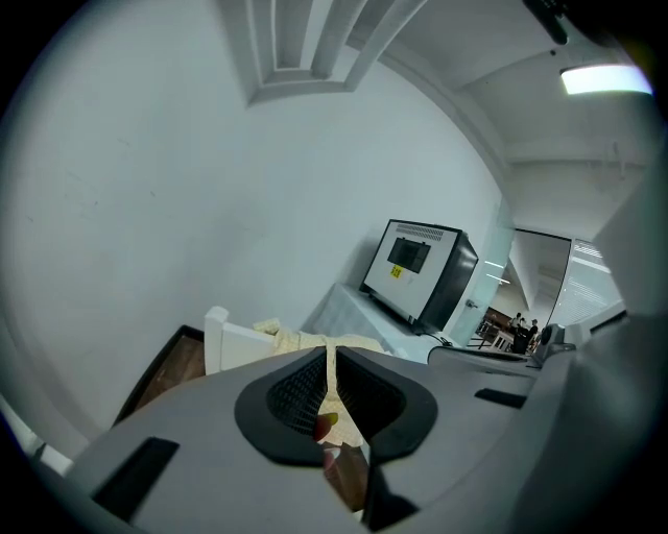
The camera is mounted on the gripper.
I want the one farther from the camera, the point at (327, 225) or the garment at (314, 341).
The point at (327, 225).
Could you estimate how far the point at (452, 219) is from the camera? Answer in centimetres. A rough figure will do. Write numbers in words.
One hundred sixteen centimetres.
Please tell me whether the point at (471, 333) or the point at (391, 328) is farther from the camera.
The point at (471, 333).
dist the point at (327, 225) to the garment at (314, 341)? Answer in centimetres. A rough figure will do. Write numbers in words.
Seventy-nine centimetres.
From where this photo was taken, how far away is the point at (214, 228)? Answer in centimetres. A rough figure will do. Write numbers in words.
Seventy-six centimetres.
